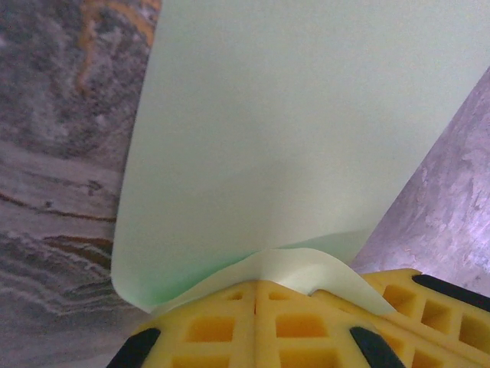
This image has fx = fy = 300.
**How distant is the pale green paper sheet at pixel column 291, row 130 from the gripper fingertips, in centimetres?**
5.5cm

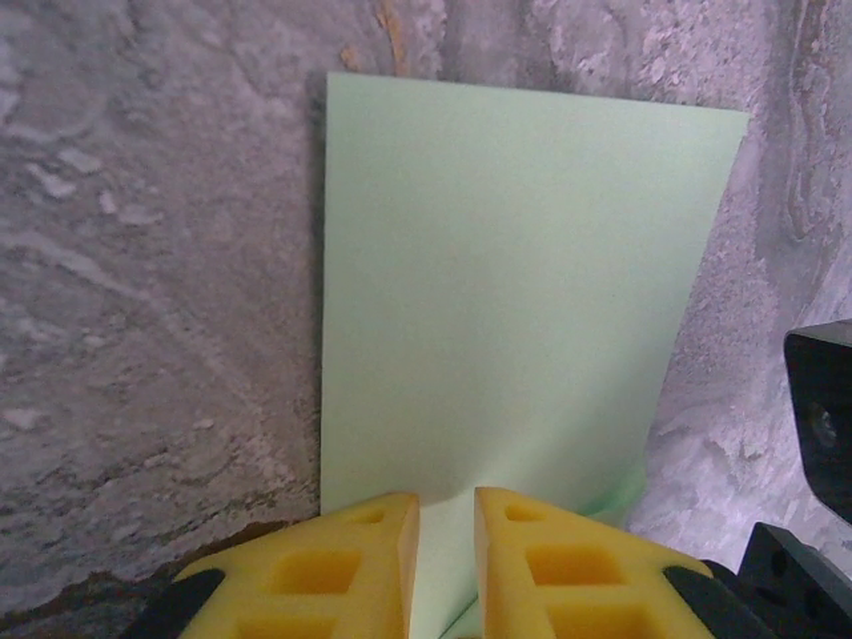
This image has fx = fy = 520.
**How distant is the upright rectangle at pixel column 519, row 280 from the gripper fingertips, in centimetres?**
4.4cm

